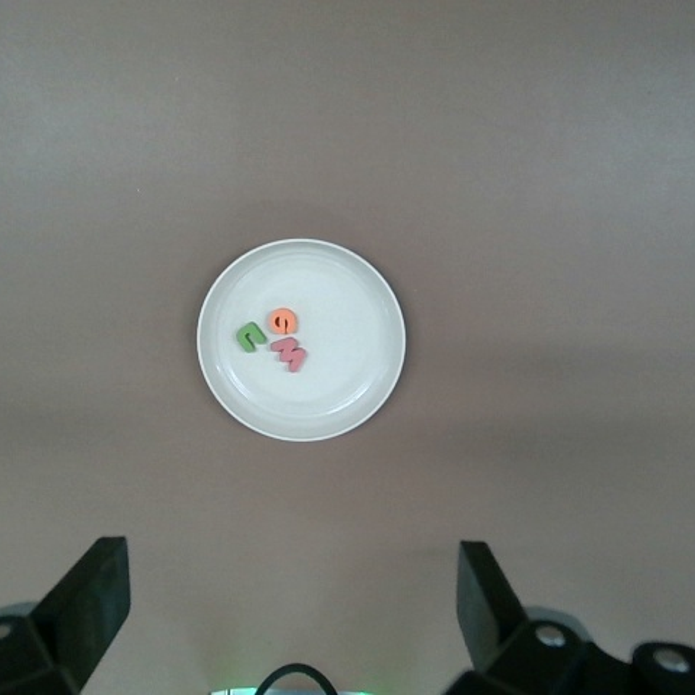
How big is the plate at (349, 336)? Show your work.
Real size ≈ 19.9 cm
Opposite edges: (197, 340), (404, 340)
Apparent size = 404 - 197 = 207 px
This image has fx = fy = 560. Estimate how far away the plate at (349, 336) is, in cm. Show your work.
Depth = focal length · real size / apparent size = 560 · 19.9 / 207 = 53.8 cm
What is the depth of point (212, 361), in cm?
54.8
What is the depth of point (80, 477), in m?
0.589
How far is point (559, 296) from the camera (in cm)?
55.4
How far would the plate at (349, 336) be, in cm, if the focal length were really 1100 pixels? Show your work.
Depth = focal length · real size / apparent size = 1100 · 19.9 / 207 = 105.7 cm
